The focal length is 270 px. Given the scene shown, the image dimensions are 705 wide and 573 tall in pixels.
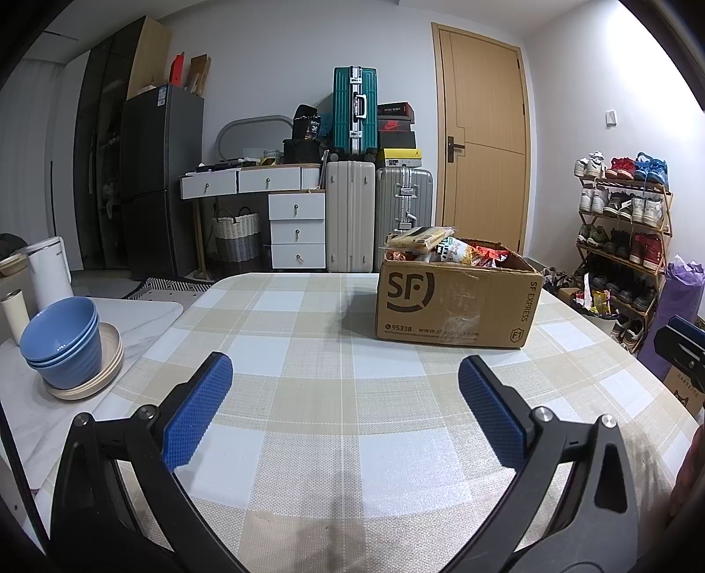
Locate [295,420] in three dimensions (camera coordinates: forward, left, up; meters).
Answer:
(0.242, 0.049, -0.141)

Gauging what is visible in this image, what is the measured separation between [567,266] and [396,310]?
8.412ft

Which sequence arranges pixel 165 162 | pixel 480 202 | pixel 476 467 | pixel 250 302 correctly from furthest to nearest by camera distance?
1. pixel 480 202
2. pixel 165 162
3. pixel 250 302
4. pixel 476 467

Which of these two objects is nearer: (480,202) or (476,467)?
(476,467)

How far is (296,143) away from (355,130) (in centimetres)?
42.6

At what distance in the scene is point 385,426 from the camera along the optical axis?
0.766ft

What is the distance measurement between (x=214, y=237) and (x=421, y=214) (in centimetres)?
163.8

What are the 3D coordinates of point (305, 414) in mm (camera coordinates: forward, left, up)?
(249, 40, -138)

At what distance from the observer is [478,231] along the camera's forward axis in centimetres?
250.8

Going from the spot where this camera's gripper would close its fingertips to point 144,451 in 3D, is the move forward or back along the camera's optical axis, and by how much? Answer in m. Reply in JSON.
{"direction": "back", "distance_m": 0.084}

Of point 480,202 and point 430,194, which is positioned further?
point 480,202

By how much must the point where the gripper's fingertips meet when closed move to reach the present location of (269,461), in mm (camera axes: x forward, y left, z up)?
(61, 66, -125)

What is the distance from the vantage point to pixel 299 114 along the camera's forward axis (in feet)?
5.562

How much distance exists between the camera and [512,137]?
219.5 cm

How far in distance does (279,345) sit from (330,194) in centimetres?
153.8

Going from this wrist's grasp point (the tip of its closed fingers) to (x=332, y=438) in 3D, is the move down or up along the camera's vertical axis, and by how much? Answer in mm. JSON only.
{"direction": "down", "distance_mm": 114}

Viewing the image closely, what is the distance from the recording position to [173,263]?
1.880 meters

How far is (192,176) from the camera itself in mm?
1670

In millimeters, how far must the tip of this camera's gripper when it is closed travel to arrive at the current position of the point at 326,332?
280

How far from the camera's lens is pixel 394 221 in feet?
5.941

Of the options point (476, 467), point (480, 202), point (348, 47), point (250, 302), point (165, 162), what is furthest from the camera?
point (480, 202)

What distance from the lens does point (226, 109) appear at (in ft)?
6.542

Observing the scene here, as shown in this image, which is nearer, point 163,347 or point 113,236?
point 163,347

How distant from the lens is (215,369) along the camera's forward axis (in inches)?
3.74

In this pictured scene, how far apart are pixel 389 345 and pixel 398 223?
1.548 m

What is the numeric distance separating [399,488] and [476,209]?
273.3 cm

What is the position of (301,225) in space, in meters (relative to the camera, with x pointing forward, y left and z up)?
(1.844, 0.301, 0.365)
